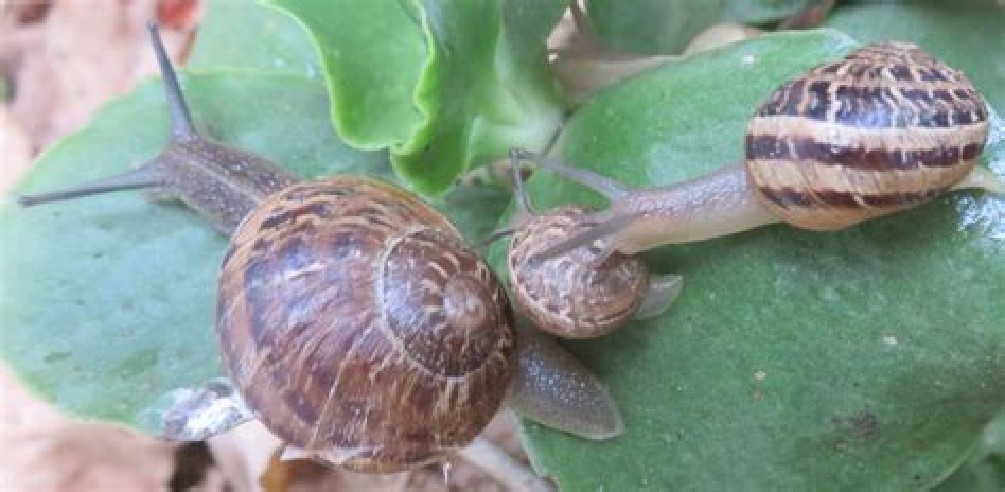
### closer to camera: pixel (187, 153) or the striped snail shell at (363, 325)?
The striped snail shell at (363, 325) is closest.

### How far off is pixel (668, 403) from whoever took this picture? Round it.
It's 19 centimeters away.

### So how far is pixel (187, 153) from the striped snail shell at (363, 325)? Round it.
Roughly 4 centimeters.

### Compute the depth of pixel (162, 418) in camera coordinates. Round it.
It's roughly 20 centimeters from the lens.

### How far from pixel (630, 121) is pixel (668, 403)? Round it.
Roughly 3 centimeters in a straight line.

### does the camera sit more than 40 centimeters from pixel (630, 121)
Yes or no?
No.

